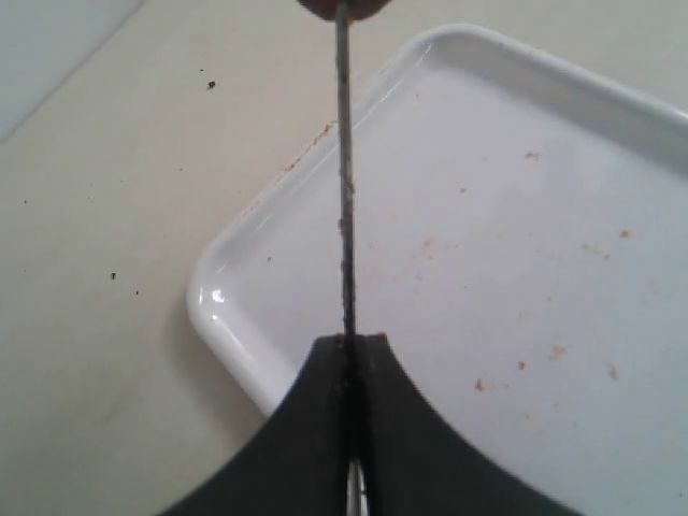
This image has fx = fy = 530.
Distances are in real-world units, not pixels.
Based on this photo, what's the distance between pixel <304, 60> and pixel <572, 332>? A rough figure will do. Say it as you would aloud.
twenty centimetres
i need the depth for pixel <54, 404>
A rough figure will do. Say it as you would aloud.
twenty-five centimetres
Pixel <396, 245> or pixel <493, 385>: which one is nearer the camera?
pixel <493, 385>
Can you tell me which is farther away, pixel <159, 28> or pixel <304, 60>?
pixel <159, 28>
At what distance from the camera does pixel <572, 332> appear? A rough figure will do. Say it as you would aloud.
nineteen centimetres
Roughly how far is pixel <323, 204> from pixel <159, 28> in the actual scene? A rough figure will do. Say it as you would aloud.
twenty centimetres
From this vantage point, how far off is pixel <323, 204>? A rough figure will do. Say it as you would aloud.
twenty-five centimetres
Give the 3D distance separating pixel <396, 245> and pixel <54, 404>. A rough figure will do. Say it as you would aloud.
seventeen centimetres
